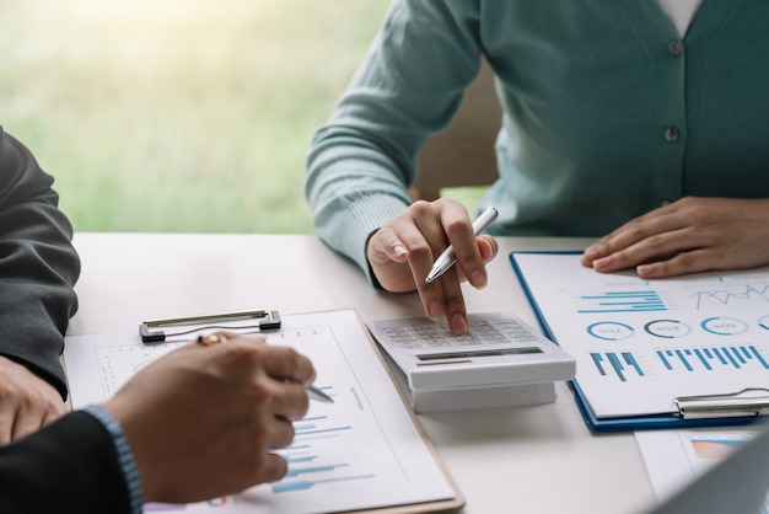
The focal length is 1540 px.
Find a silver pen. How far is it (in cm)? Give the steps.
Position in the image: (450, 251)
Edges: (426, 282), (494, 208)
Size in the image = sqrt((494 - 426)^2 + (282 - 208)^2) = 100 px
Actual size ≈ 9.7 cm
Depth = focal length * actual size / size in the image = 1540 * 9.7 / 100 = 149.4 cm
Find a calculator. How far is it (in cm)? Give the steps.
Position in the image: (472, 352)
Edges: (374, 337), (575, 362)
Size in the image = sqrt((575 - 374)^2 + (362 - 337)^2) = 203 px
Actual size ≈ 18.0 cm
Depth = focal length * actual size / size in the image = 1540 * 18.0 / 203 = 136.6 cm
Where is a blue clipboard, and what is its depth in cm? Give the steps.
Position in the image: (581, 396)
Edges: (510, 261), (687, 428)
Size in the image = sqrt((687 - 510)^2 + (428 - 261)^2) = 243 px
Actual size ≈ 20.6 cm
Depth = focal length * actual size / size in the image = 1540 * 20.6 / 243 = 130.6 cm
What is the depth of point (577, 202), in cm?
190.6
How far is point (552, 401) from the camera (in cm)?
135.4
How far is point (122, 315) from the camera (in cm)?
150.8
